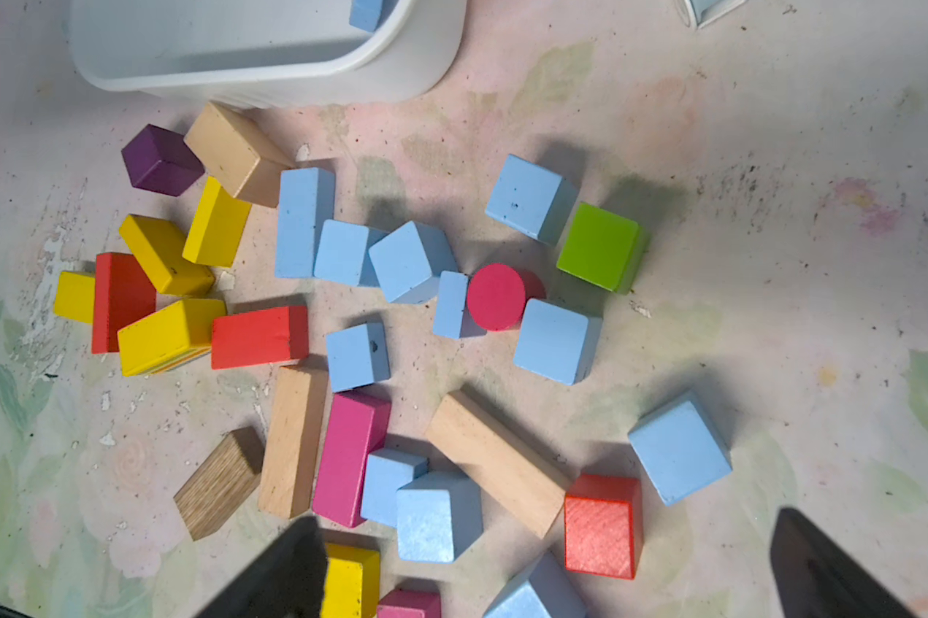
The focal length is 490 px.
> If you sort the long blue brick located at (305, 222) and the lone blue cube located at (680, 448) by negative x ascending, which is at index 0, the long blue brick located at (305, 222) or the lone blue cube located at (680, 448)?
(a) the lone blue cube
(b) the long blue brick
a
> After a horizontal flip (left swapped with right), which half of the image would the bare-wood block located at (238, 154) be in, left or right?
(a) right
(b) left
a
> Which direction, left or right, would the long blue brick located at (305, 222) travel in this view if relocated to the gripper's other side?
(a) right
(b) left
a
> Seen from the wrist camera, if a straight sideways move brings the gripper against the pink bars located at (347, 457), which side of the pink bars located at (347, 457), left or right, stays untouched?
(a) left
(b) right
a
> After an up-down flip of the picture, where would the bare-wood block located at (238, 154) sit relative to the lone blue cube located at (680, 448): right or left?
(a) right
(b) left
b
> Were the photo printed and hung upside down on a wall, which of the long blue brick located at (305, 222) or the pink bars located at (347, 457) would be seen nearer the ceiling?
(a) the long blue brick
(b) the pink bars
b
